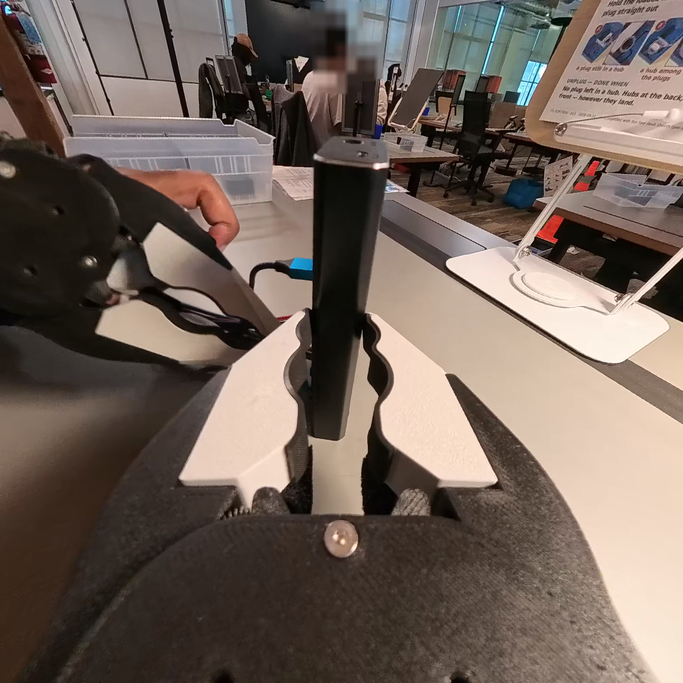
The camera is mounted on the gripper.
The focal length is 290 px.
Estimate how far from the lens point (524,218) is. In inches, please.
I'd say 134.9 inches.
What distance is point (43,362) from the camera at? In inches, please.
Close to 8.9 inches.
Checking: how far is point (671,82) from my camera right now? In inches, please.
Looks like 10.7 inches.
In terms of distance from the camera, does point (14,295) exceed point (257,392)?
yes
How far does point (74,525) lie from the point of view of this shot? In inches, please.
Maybe 5.9 inches.
